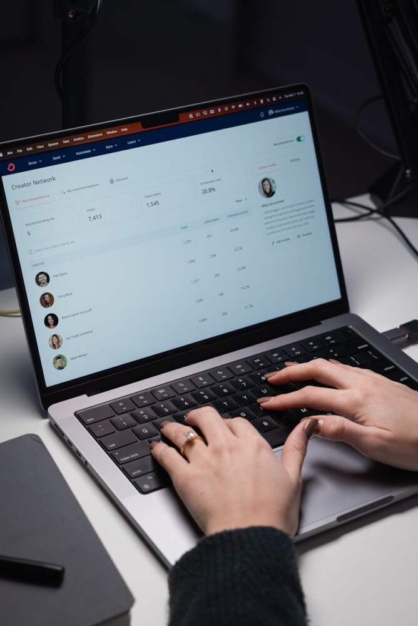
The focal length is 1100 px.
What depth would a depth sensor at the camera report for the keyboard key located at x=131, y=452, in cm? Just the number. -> 83.5
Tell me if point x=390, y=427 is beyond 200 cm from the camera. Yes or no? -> No
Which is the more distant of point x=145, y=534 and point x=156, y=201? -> point x=156, y=201
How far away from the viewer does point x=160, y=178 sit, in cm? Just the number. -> 92.1
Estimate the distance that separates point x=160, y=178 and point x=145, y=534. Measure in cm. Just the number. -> 30.6
